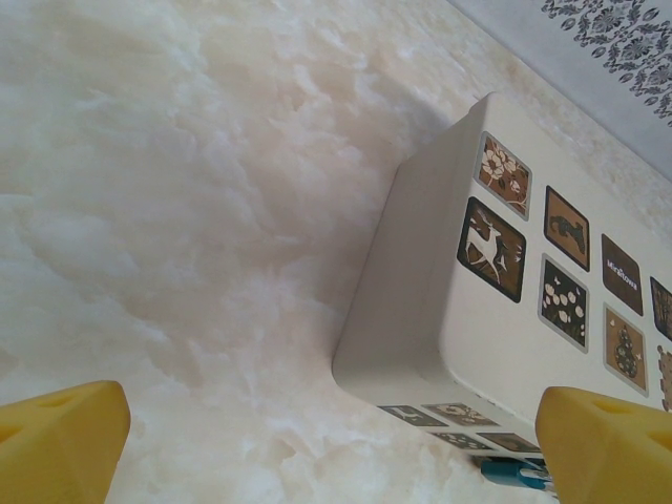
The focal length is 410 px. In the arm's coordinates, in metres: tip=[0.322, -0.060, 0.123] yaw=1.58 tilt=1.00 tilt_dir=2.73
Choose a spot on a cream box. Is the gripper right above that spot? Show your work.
Cream box: pixel (420, 315)
Where the gripper would land: (196, 421)
Gap right in the picture ≈ 0.067 m
Gap up in the picture ≈ 0.041 m
Picture right, in the arm's axes = (cos(yaw), sin(yaw)) = (cos(1.58), sin(1.58)) = (-0.009, 1.000)
Picture up, in the arm's axes = (-sin(yaw), cos(yaw)) = (-1.000, -0.009)
Move = gap right * picture right + gap up * picture up = 0.067 * (-0.009, 1.000) + 0.041 * (-1.000, -0.009) = (-0.042, 0.067) m
Goal = tip + move = (0.322, -0.060) + (-0.042, 0.067) = (0.280, 0.007) m
Length of the move = sqrt((-0.042)^2 + 0.067^2) = 0.079 m
Lined up (within 0.02 m)? 0.079 >= 0.02, so no
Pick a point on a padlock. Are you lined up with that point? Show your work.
Padlock: pixel (515, 473)
Where the gripper would land: (196, 421)
Gap right in the picture ≈ 0.166 m
Gap up in the picture ≈ -0.023 m
Picture right, in the arm's axes = (cos(yaw), sin(yaw)) = (cos(1.58), sin(1.58)) = (-0.009, 1.000)
Picture up, in the arm's axes = (-sin(yaw), cos(yaw)) = (-1.000, -0.009)
Move = gap right * picture right + gap up * picture up = 0.166 * (-0.009, 1.000) + (-0.023) * (-1.000, -0.009) = (0.022, 0.166) m
Goal = tip + move = (0.322, -0.060) + (0.022, 0.166) = (0.344, 0.106) m
Length of the move = sqrt(0.022^2 + 0.166^2) = 0.167 m
Lined up (within 0.02 m)? 0.167 >= 0.02, so no
